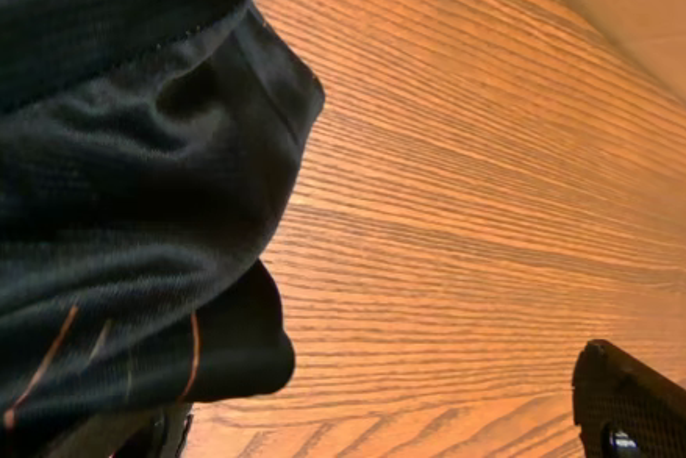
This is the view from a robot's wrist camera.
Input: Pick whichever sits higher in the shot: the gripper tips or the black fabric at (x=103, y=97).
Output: In the shot, the black fabric at (x=103, y=97) appears higher than the gripper tips.
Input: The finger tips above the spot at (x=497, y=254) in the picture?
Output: No.
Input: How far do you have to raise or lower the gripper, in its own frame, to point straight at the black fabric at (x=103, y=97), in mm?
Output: Move the gripper 30 mm up.
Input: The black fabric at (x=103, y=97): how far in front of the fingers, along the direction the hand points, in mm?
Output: It's 66 mm.
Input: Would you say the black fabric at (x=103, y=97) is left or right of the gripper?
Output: Left, judging by the image.
